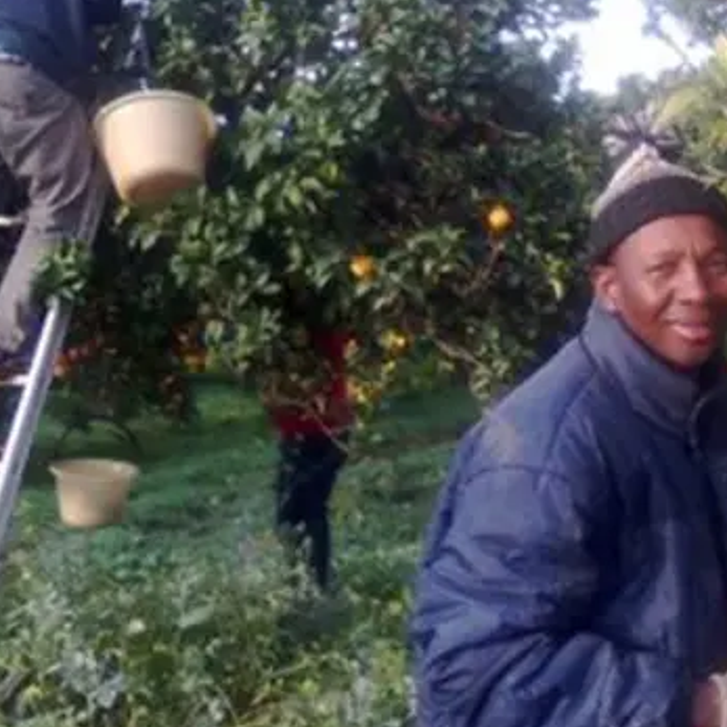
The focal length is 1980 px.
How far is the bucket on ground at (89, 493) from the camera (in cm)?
582.8
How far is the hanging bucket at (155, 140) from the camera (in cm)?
454.3
